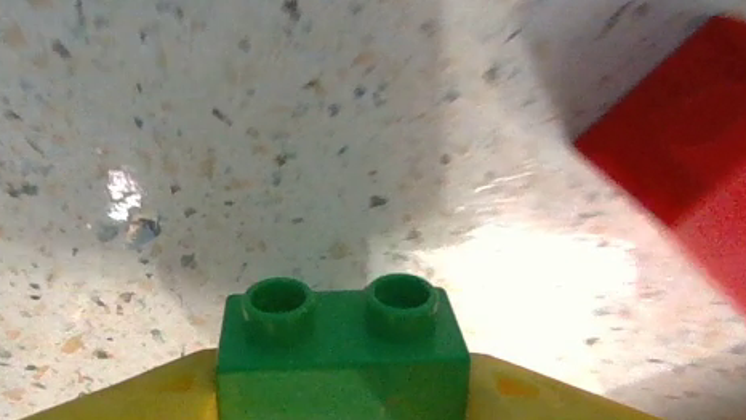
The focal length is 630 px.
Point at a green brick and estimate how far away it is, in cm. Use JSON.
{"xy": [343, 385], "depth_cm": 7.8}
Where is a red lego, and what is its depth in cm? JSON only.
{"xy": [727, 140], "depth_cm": 8.0}
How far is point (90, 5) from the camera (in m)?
0.095
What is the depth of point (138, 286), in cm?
11.3
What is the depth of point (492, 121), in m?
0.104
